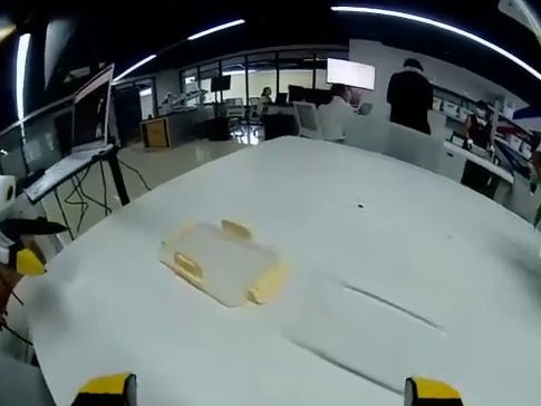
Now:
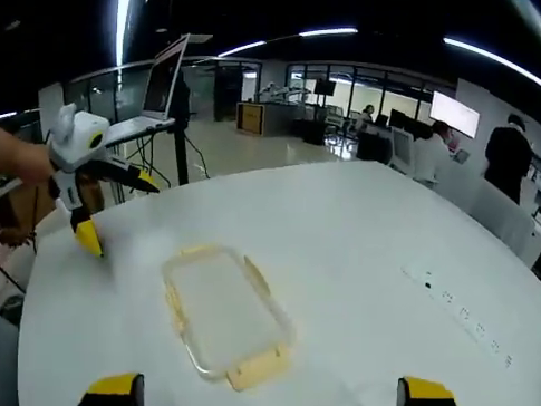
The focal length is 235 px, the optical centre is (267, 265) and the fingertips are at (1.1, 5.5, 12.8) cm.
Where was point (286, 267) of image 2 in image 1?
[253, 221]
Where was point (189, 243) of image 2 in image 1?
[169, 233]
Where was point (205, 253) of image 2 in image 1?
[190, 230]
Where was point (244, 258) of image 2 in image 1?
[222, 222]
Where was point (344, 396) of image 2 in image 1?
[335, 281]
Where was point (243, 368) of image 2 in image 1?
[258, 285]
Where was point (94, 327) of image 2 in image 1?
[119, 320]
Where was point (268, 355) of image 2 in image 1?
[270, 272]
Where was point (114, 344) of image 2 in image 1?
[145, 321]
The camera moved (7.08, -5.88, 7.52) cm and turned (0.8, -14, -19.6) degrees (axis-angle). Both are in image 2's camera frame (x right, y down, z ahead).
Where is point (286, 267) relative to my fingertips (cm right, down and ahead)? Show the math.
In image 1: (253, 221)
Lens distortion: small
Without the rotation = (253, 221) rotated by (-0.8, 14, 19.6) degrees = (325, 231)
Disparity in x = 325 − 286 = 39 px
Pixels from centre = 325 − 267 = 58 px
Depth = (focal length × move right − pixels from centre × move ahead) ÷ disparity = (235 × 7.08 − 58 × 7.52) ÷ 39 = (1663.8 − 436.16) ÷ 39 = 1227.64 ÷ 39 = 31.5 cm
Right of the camera = (x − centre x) × depth ÷ focal length = (286 − 267) × 31.5 ÷ 235 = 2.5 cm
Down from the camera = (y − centre y) × depth ÷ focal length = (267 − 265) × 31.5 ÷ 235 = 0.3 cm
From the fingertips = (right, down, depth) − fingertips = (2.5, 0.3, 31.5) − (1.1, 5.5, 12.8) = (1.4, -5.2, 18.7) cm
Between the fingers? no
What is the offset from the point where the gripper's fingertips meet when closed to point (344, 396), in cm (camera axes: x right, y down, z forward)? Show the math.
In image 1: (335, 281)
Lens distortion: too large to triangulate
Estimated depth ≈ 19.1 cm
Right of the camera ≈ 7.3 cm
Down from the camera ≈ 12.6 cm
From the fingertips = (right, down, depth) − fingertips = (7.3, 12.6, 19.1) − (1.1, 5.5, 12.8) = (6.2, 7.1, 6.3) cm
Between the fingers? no
